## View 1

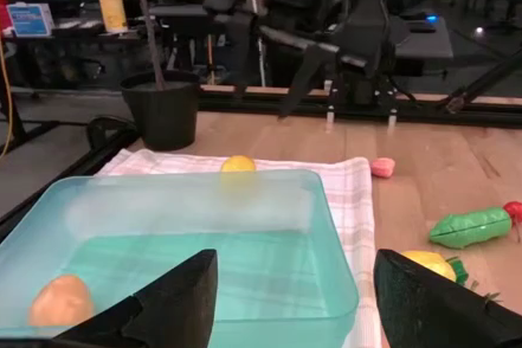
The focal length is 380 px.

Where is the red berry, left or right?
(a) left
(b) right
(b)

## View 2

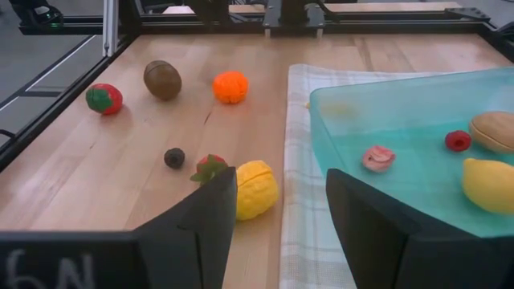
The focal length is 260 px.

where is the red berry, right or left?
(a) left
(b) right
(b)

